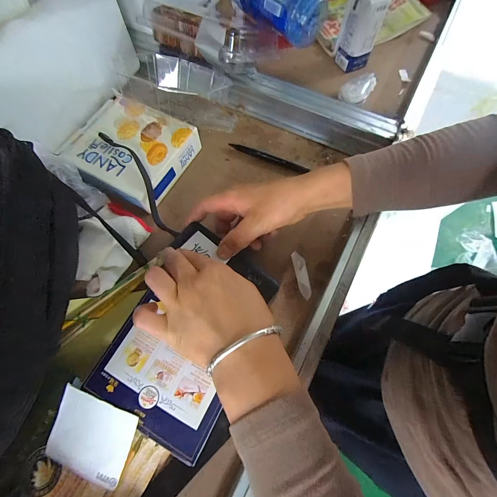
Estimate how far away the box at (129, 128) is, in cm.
37.7
